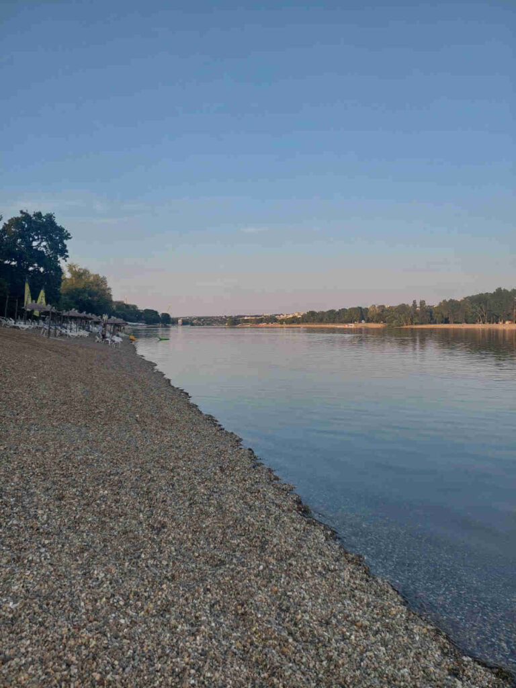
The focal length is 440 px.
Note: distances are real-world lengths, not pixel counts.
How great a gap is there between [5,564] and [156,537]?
2.44m

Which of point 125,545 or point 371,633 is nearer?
point 371,633

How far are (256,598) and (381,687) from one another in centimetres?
203

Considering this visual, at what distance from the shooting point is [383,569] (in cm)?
834

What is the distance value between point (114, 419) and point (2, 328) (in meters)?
35.6

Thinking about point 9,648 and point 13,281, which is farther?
point 13,281

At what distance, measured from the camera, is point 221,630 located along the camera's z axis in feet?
18.4

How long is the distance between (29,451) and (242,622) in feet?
27.5

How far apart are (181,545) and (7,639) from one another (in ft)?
10.6

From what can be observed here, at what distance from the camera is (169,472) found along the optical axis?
38.5ft

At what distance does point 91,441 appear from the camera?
13.7 m

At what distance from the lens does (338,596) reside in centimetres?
678

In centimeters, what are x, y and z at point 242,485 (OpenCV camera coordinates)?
(-40, 373, 1163)

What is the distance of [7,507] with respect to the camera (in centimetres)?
832

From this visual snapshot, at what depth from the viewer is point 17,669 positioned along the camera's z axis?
15.0ft

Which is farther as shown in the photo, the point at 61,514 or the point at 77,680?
the point at 61,514

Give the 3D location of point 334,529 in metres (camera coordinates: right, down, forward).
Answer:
(1.73, 4.21, 10.02)

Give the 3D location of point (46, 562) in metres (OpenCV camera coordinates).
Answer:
(-3.21, 3.31, 6.70)

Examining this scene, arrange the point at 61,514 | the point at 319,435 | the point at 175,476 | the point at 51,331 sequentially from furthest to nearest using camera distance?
the point at 51,331, the point at 319,435, the point at 175,476, the point at 61,514

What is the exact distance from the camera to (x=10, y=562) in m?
6.57

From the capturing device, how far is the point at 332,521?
1052 cm

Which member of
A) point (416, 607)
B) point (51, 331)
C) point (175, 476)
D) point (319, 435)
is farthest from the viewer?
point (51, 331)

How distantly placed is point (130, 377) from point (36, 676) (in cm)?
2711
